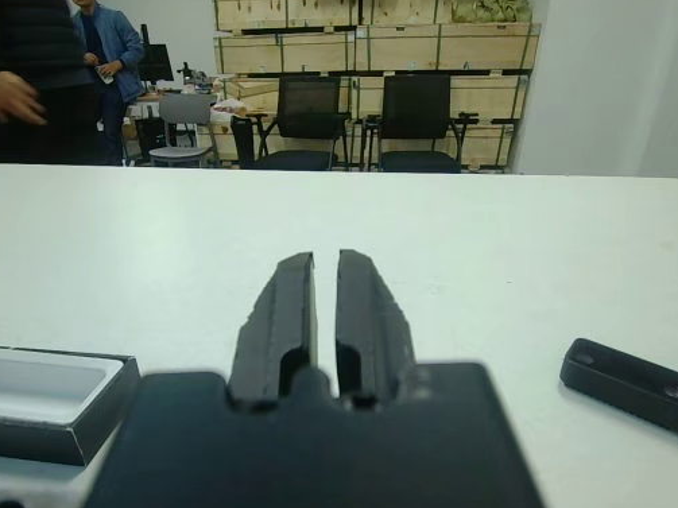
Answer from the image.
- depth of the point at x=647, y=301: 0.30 m
- the point at x=642, y=272–the point at x=28, y=470 distance: 0.44 m
- the point at x=595, y=10 depth (from camera): 3.03 m
- camera-to-point at x=28, y=470 distance: 0.16 m
- the point at x=587, y=3 depth (from camera): 3.05 m
- which nearer the point at x=550, y=77 vs the point at x=642, y=272: the point at x=642, y=272
- 3D dist the point at x=550, y=77 to the point at x=595, y=10: 0.50 m
- estimated depth of the point at x=503, y=100: 3.63 m
